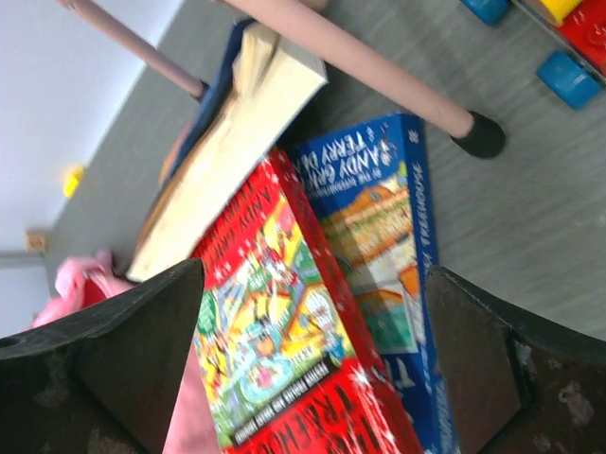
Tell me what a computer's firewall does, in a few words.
Filters network traffic
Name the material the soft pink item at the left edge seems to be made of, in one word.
Fabric
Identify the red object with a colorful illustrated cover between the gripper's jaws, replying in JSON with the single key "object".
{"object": "book"}
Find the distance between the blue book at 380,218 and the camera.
9.2 in
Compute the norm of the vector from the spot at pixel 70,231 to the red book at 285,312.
22.7 in
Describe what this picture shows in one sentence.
A gripper's dark jaws reach over books with colorful covers lying on a grey floor, with pinkish poles, pink cloth and some brightly colored pieces nearby.
